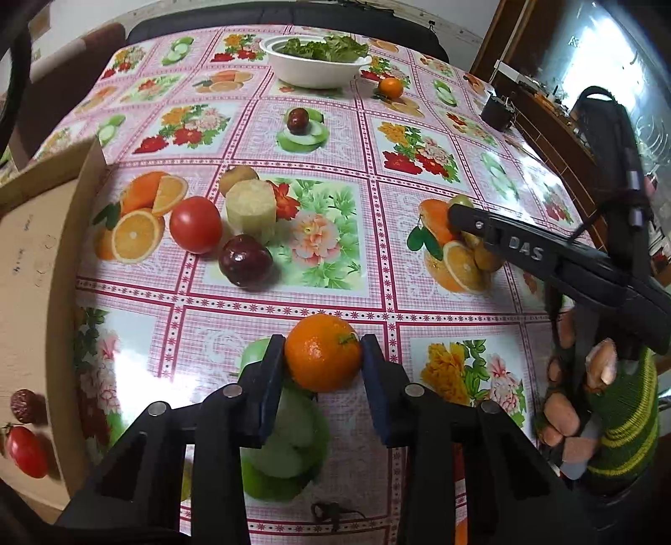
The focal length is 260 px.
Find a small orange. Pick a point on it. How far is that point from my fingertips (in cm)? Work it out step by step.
Where the fingertips would meet: at (322, 342), depth ≈ 13.1 cm
Small orange: at (322, 349), depth ≈ 10.4 cm
Forward = object depth − fingertip depth = 10.4 − 13.1 = -2.7 cm
Right of the fingertips ≈ 0.0 cm
Down from the fingertips ≈ -0.4 cm
Straight-line distance = √(forward² + right² + down²) = √((-2.7)² + 0.0² + (-0.4)²) = 2.7 cm
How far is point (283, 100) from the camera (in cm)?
24.7
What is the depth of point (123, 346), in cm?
11.1
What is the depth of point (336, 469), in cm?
10.3
